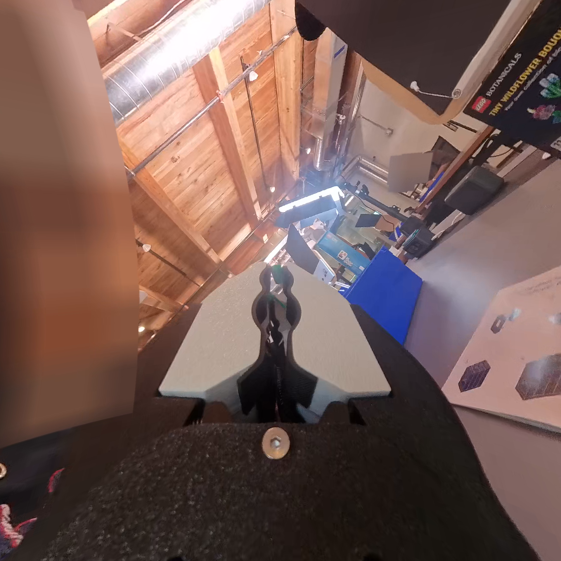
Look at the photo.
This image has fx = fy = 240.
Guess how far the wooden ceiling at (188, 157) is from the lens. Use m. 3.11 metres
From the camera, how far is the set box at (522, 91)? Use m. 0.26 metres
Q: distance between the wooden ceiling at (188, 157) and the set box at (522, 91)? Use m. 3.51 metres
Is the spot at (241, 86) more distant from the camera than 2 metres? Yes
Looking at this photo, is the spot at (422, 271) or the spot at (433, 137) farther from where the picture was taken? The spot at (433, 137)
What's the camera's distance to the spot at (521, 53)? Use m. 0.24 metres
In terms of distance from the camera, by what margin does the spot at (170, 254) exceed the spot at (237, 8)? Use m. 2.31 metres
